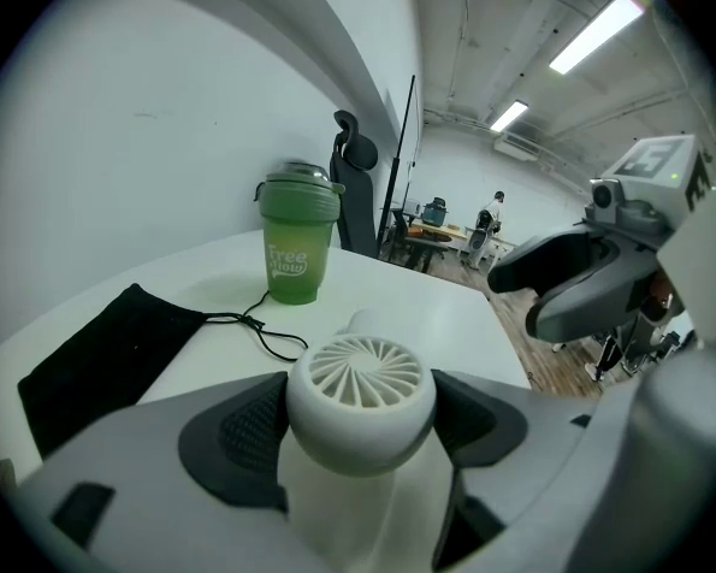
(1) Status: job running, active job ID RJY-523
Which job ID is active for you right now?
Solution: Job ID RJY-523
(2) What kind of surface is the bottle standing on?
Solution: It is standing on a smooth white tabletop.
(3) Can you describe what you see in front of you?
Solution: My gripper is holding a rounded white object with a vented top of radial slats. Beyond it, a green lidded bottle and a black cloth pouch with a drawstring rest on a tabletop. Another gripper is visible on the right, and further back there are desks and ceiling lights.
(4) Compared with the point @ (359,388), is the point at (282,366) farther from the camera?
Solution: yes
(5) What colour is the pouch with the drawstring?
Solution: The pouch is black.
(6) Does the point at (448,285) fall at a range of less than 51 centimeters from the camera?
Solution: yes
